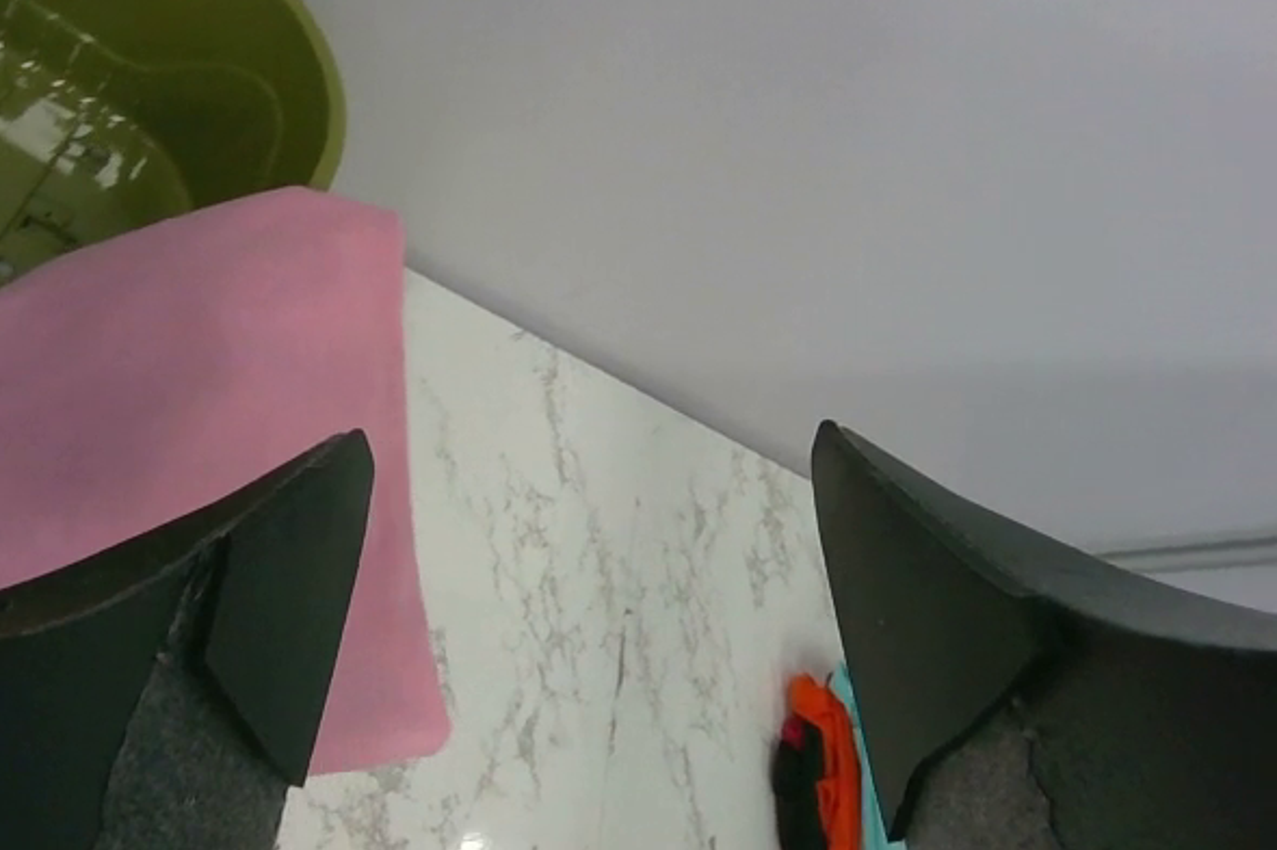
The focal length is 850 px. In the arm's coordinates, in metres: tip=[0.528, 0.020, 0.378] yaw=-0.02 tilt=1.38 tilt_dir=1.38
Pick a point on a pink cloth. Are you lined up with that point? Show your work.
Pink cloth: at (154, 370)
Going straight down, the gripper lands at: (89, 626)
Error right in the picture: about -0.039 m, ignoring height (the point only appears right of the landing spot because of the viewpoint)
Error up in the picture: about 0.054 m
Picture right, in the arm's axes = (cos(yaw), sin(yaw)) = (cos(-0.02), sin(-0.02)) = (1.000, -0.020)
Picture up, in the arm's axes = (-sin(yaw), cos(yaw)) = (0.020, 1.000)
Move = error right * picture right + error up * picture up = -0.039 * (1.000, -0.020) + 0.054 * (0.020, 1.000) = (-0.038, 0.055) m
Goal = tip + move = (0.528, 0.020) + (-0.038, 0.055) = (0.490, 0.075) m
Length of the move = sqrt((-0.038)^2 + 0.055^2) = 0.067 m
Lined up (within 0.02 m)? 0.067 >= 0.02, so no
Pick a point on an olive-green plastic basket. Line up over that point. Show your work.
Olive-green plastic basket: at (104, 68)
Going straight down, the gripper lands at: (89, 626)
Error right in the picture: about -0.066 m
Error up in the picture: about 0.257 m
Picture right, in the arm's axes = (cos(yaw), sin(yaw)) = (cos(-0.02), sin(-0.02)) = (1.000, -0.020)
Picture up, in the arm's axes = (-sin(yaw), cos(yaw)) = (0.020, 1.000)
Move = error right * picture right + error up * picture up = -0.066 * (1.000, -0.020) + 0.257 * (0.020, 1.000) = (-0.061, 0.258) m
Goal = tip + move = (0.528, 0.020) + (-0.061, 0.258) = (0.467, 0.278) m
Length of the move = sqrt((-0.061)^2 + 0.258^2) = 0.265 m
Already lined up (within 0.02 m)? 0.265 >= 0.02, so no
